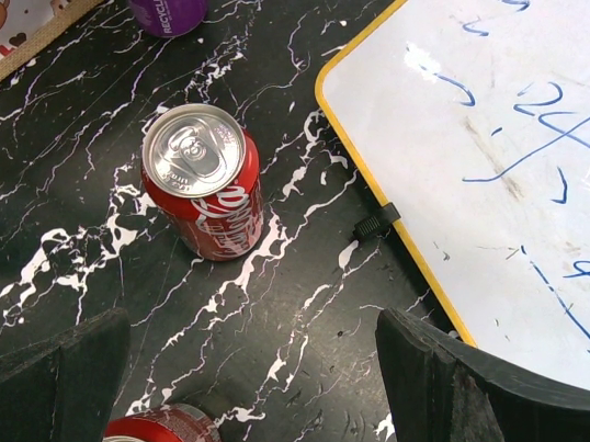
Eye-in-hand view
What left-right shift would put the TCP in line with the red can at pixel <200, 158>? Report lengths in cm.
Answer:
Left 3.0 cm.
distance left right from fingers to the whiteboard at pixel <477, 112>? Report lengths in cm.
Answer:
Right 13.9 cm.
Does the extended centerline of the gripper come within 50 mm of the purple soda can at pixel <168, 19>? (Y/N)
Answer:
N.
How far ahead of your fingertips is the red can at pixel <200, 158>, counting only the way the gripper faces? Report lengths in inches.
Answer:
4.1 in.
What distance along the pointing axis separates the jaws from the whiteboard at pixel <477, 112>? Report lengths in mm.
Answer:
166 mm.
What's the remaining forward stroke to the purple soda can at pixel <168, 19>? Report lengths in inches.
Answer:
11.7 in.
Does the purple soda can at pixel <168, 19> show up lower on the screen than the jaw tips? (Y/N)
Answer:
N.
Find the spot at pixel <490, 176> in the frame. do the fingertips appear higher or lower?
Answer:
Lower.
